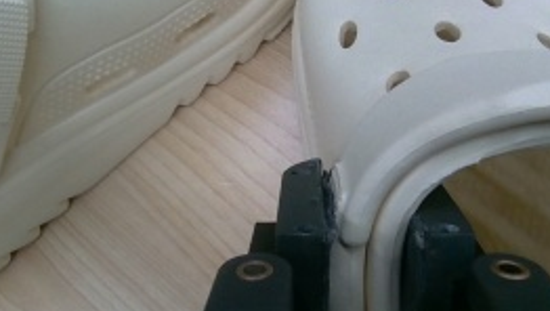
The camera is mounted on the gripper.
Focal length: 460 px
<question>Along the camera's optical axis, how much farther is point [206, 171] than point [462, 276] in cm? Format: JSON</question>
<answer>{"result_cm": 12}</answer>
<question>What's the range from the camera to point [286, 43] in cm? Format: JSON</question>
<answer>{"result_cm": 21}</answer>
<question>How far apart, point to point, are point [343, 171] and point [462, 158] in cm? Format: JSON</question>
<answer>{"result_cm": 2}</answer>
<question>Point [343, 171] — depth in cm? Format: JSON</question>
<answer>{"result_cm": 8}</answer>
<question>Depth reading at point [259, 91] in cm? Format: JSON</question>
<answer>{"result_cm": 20}</answer>
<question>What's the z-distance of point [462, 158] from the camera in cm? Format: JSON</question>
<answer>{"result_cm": 8}</answer>
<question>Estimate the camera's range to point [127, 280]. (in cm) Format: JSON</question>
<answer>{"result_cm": 18}</answer>
